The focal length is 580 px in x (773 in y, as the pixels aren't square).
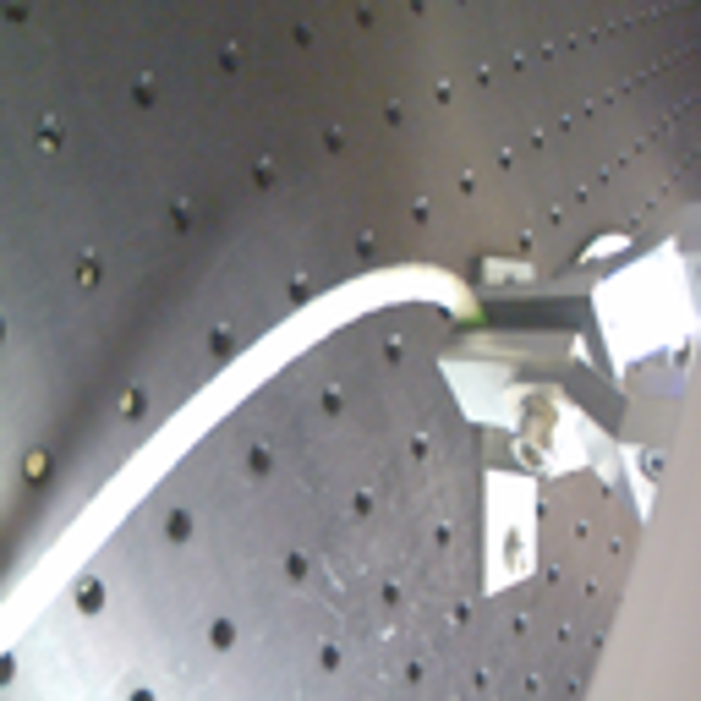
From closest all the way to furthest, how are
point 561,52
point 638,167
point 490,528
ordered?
point 490,528, point 561,52, point 638,167

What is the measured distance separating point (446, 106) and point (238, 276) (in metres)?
0.086

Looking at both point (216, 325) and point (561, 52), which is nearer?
point (216, 325)

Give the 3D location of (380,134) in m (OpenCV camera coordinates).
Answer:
(0.010, -0.047, 0.162)

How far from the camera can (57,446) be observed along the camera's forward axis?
0.109 m

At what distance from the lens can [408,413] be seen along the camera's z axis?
16.5 centimetres

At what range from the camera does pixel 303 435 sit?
0.473 ft

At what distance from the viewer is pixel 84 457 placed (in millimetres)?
113

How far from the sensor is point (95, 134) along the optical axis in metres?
0.115

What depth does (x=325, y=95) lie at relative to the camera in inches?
5.96

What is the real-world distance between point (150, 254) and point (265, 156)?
36mm

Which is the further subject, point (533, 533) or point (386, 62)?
point (533, 533)

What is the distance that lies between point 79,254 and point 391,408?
8.9 cm

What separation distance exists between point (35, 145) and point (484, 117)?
0.471 ft

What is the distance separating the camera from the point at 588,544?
0.223 metres

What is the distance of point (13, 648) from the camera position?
101 millimetres

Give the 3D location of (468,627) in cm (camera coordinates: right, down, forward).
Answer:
(4.0, 6.9, 17.8)

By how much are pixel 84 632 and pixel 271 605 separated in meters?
0.046

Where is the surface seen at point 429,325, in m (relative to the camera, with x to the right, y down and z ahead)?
(0.025, -0.005, 0.171)

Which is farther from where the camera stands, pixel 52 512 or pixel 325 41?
pixel 325 41

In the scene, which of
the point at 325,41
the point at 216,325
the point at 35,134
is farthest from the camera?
the point at 325,41

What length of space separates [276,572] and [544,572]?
0.116 meters

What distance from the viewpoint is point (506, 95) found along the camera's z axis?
19.8 centimetres
